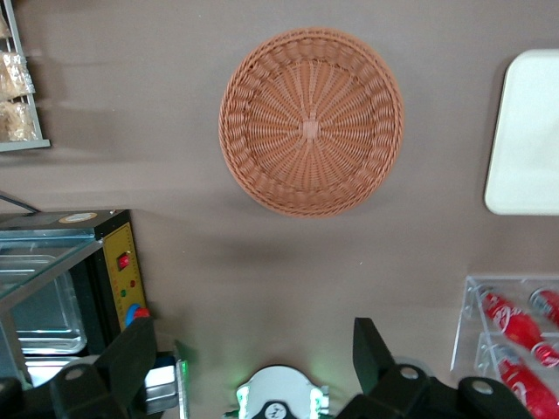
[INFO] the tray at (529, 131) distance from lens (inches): 22.3
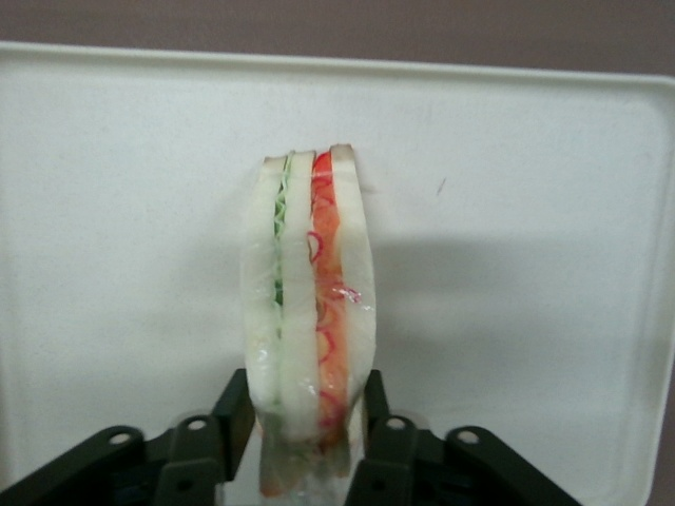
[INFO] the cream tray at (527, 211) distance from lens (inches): 8.8
